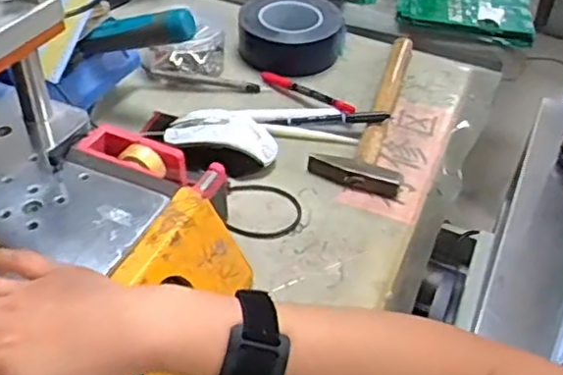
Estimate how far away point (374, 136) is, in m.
0.732
